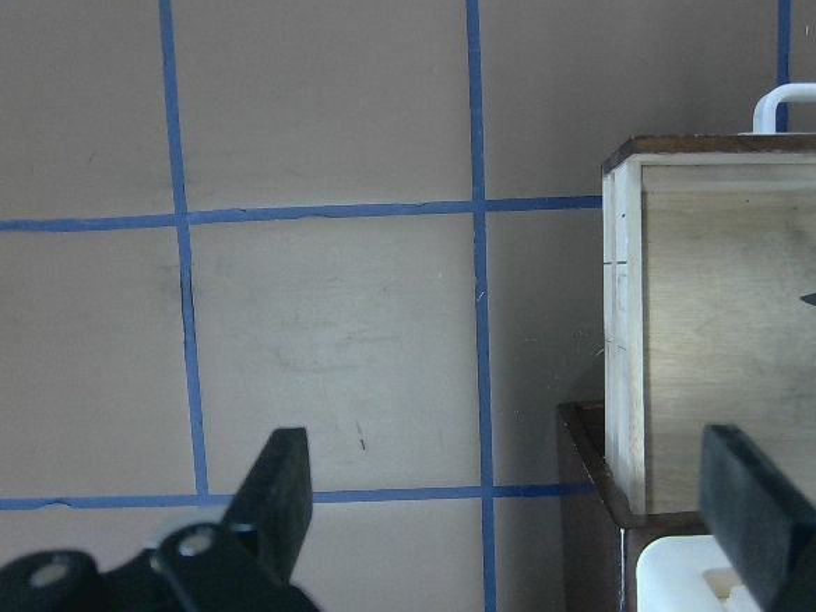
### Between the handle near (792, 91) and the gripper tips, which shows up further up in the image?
In the image, the handle near (792, 91) appears further up.

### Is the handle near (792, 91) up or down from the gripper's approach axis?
It's up in the gripper's frame.

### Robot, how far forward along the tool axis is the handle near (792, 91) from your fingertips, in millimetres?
About 238 millimetres.

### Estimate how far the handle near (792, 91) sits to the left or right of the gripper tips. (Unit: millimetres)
My estimate is 173 millimetres to the right.

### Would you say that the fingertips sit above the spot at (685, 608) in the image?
Yes.

